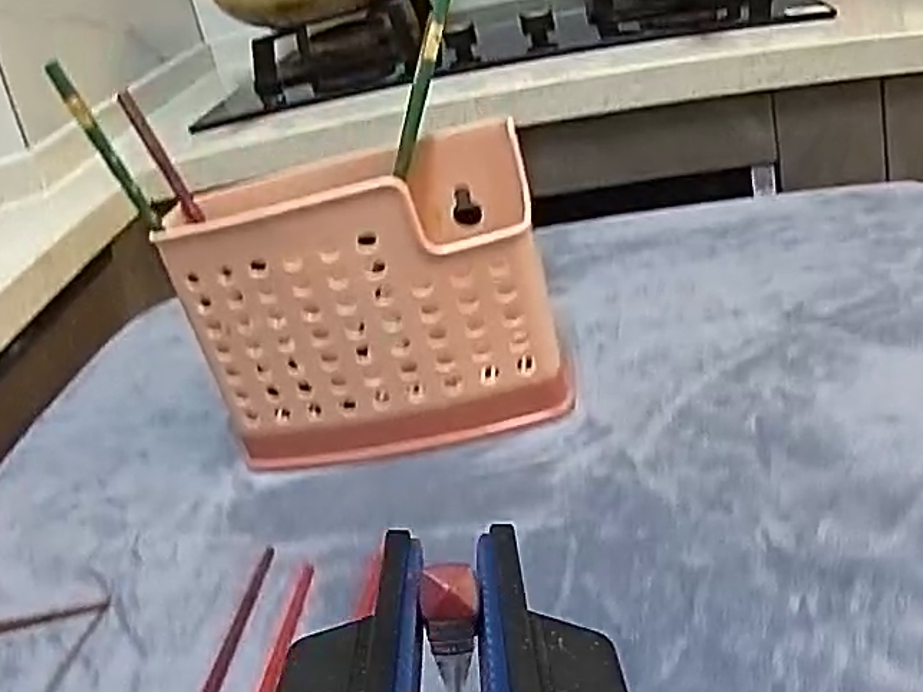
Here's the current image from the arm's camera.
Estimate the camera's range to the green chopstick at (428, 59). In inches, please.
17.1 in
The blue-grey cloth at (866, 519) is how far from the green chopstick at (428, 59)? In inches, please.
11.8 in
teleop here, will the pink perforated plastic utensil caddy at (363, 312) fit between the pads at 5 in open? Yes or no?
No
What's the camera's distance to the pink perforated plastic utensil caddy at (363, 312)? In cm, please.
43.1 cm
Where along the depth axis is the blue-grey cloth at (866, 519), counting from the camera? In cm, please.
33.4 cm
